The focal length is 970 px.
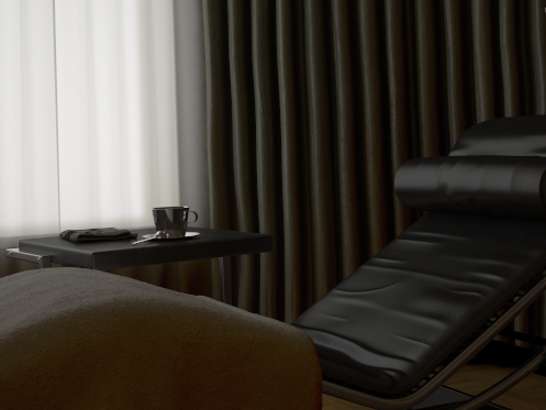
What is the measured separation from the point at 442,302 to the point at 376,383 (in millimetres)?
278

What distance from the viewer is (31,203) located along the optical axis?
3.29m

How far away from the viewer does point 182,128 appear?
350 cm

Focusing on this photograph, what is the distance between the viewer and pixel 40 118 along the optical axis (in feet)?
10.9

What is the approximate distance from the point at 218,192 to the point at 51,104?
2.15 ft

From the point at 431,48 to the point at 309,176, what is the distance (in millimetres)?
609

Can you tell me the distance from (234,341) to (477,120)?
180 cm

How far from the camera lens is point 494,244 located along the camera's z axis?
2.09 m

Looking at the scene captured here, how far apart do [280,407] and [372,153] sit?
5.63ft

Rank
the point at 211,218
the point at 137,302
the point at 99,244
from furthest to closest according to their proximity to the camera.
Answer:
the point at 211,218, the point at 99,244, the point at 137,302

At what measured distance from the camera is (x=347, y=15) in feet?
10.7

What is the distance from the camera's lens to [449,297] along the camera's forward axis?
199 centimetres

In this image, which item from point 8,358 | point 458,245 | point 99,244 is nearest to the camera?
point 8,358

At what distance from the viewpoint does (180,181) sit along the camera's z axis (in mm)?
3506

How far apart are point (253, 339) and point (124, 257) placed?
745 millimetres

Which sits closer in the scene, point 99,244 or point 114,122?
point 99,244

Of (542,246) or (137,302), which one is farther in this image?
(542,246)

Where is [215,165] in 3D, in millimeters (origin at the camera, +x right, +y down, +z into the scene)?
(-203, -142, 3471)

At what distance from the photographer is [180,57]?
11.5 ft

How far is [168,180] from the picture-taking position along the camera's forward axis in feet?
11.6

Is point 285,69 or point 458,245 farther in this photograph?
point 285,69

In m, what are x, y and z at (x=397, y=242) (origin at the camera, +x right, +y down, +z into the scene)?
(0.30, 0.09, 2.39)

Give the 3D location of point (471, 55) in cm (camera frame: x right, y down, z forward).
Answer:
(68, -51, 324)
